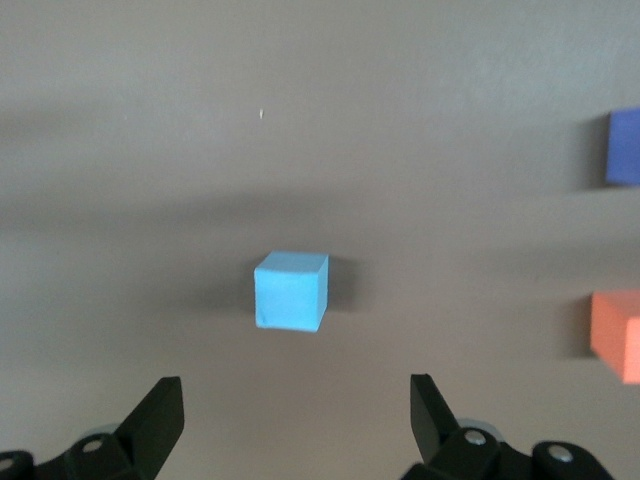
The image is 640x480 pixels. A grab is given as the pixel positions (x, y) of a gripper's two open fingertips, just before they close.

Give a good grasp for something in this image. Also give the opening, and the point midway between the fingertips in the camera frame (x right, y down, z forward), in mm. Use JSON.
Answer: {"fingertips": [[250, 281], [338, 294]], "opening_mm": 90, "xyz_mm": [-29, 47, 387]}

